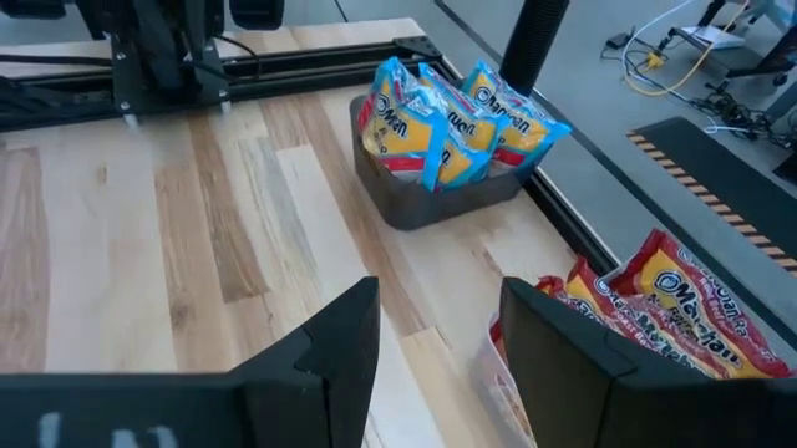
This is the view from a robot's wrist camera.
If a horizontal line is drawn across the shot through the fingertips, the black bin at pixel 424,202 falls above it.
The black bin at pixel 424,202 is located 0.29 meters from the end effector's fingertips.
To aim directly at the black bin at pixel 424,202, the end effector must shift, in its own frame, down.
